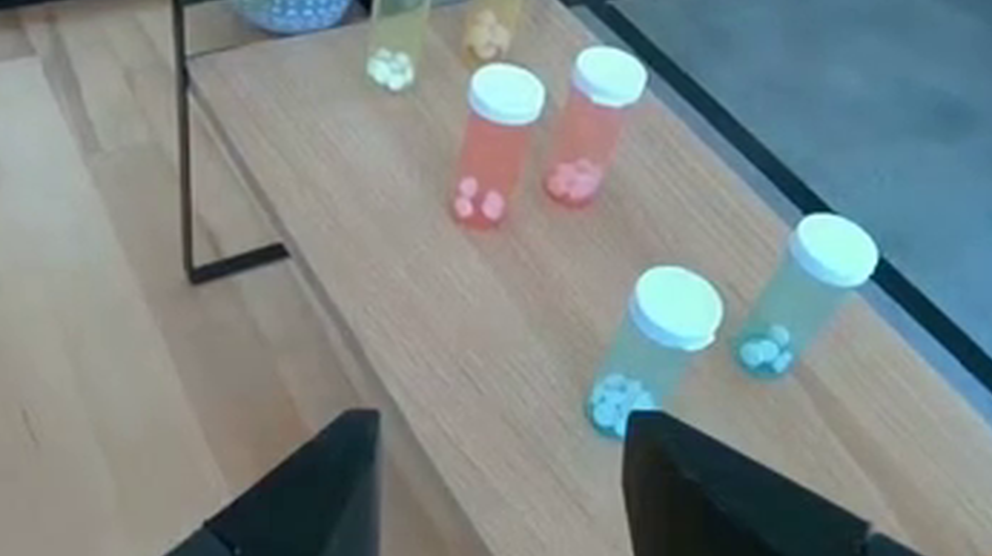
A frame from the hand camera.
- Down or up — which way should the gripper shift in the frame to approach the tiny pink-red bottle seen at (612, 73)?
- up
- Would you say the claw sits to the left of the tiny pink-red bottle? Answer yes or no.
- yes
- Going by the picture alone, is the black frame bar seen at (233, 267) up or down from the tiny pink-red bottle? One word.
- down
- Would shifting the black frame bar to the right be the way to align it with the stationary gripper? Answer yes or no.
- yes
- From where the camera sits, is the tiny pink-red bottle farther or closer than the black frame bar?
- closer
